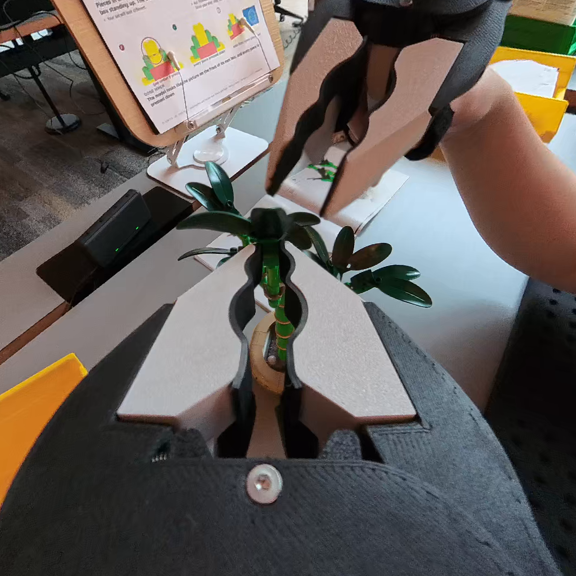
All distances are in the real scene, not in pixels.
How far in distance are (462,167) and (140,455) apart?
0.314m

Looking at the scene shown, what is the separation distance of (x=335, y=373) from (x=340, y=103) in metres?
0.166

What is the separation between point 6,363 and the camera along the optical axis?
37.5cm

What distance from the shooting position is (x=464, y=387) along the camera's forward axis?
364 millimetres

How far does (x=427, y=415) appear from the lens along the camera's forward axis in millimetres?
67

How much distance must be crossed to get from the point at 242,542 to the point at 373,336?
0.055m

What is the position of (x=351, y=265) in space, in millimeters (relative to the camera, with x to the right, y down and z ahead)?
(48, -18, 231)

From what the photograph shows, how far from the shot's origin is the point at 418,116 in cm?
13.4

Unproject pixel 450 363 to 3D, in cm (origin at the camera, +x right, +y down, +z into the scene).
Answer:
(19.4, 8.8, 37.8)

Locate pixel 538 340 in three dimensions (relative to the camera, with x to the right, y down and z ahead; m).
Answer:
(0.291, 0.060, 0.374)

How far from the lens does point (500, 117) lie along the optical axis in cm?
23.2

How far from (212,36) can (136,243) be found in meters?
0.338

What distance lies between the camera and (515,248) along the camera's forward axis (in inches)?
12.66

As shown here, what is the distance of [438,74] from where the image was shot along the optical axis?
0.137m

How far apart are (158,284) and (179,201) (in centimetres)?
18.4

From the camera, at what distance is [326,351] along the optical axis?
81 mm

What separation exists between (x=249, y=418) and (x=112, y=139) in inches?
90.78

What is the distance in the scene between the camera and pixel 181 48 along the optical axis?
0.403 meters
